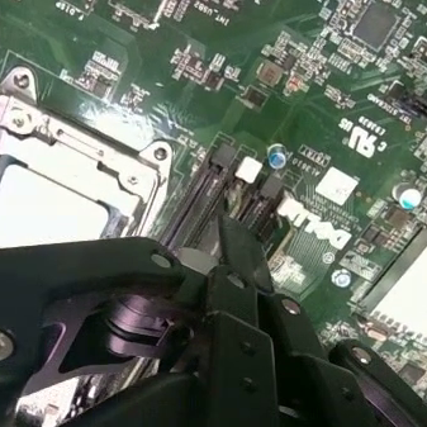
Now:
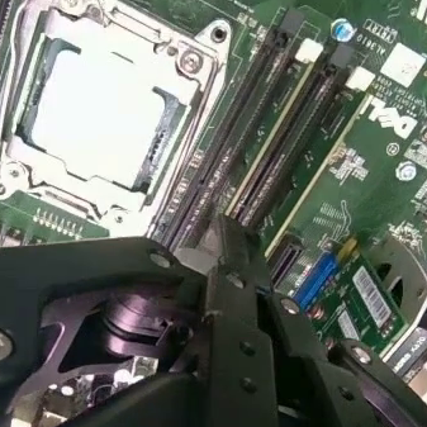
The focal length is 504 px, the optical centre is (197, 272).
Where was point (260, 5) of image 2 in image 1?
[199, 129]
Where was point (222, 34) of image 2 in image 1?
[164, 153]
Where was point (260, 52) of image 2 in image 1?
[199, 172]
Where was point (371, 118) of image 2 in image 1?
[308, 230]
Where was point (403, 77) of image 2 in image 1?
[337, 197]
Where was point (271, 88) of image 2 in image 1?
[212, 200]
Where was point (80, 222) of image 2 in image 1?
hidden
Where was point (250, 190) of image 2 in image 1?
hidden
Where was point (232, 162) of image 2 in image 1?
hidden
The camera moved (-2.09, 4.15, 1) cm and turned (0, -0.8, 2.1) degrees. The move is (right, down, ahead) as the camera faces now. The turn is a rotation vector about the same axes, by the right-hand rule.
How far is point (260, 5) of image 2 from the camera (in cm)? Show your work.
Same point in image 1: (199, 129)
Lens distortion: small
Corrected for the turn = (199, 129) rotated by (0, 0.8, -2.1) degrees = (201, 129)
Disparity in y = 129 − 5 = 124 px
Pixels from centre = 129 − 272 = -143 px
Depth = (focal length × move down − pixels from centre × move ahead) ÷ disparity = (504 × 4.15 − (-143) × 1) ÷ 124 = (2091.6 − (-143)) ÷ 124 = 2234.6 ÷ 124 = 18.0 cm
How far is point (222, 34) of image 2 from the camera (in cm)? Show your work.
Same point in image 1: (164, 153)
Lens distortion: small
Corrected for the turn = (164, 153) rotated by (0, 0.8, -2.1) degrees = (167, 154)
Disparity in y = 154 − 34 = 120 px
Pixels from centre = 154 − 272 = -118 px
Depth = (focal length × move down − pixels from centre × move ahead) ÷ disparity = (504 × 4.15 − (-118) × 1) ÷ 120 = (2091.6 − (-118)) ÷ 120 = 2209.6 ÷ 120 = 18.4 cm
